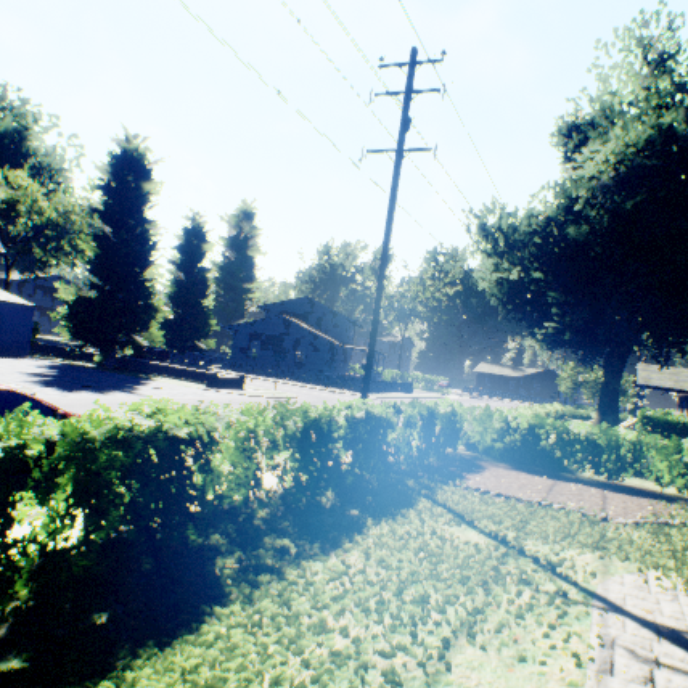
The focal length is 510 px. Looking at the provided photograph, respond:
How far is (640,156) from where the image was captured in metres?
25.0

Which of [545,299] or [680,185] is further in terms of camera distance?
[545,299]

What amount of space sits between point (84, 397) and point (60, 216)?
3509 cm

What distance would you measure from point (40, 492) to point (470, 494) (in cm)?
895

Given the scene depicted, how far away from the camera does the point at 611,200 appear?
24.1 meters

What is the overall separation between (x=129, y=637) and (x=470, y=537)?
5813 millimetres

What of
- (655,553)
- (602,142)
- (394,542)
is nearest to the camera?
(394,542)

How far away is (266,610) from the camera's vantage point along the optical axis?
550 centimetres

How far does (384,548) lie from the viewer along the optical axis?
7706 millimetres

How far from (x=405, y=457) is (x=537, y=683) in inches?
347

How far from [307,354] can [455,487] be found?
44731 millimetres

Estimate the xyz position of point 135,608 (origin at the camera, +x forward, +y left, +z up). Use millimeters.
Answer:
(5296, 2037, -2648)

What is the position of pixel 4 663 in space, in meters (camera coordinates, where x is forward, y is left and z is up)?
(4.36, 2.68, -2.57)

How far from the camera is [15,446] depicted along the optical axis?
5.04m

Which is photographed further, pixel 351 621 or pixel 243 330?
pixel 243 330

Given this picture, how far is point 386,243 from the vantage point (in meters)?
15.0

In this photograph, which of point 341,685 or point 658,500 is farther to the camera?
point 658,500

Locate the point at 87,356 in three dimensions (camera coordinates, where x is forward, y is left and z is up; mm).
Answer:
(39758, 18215, -1012)

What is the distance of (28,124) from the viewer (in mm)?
76384

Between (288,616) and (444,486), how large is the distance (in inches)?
301

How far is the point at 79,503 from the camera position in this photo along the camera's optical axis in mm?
5619

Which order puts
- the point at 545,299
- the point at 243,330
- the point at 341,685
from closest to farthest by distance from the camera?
1. the point at 341,685
2. the point at 545,299
3. the point at 243,330

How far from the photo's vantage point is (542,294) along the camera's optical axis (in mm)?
34282
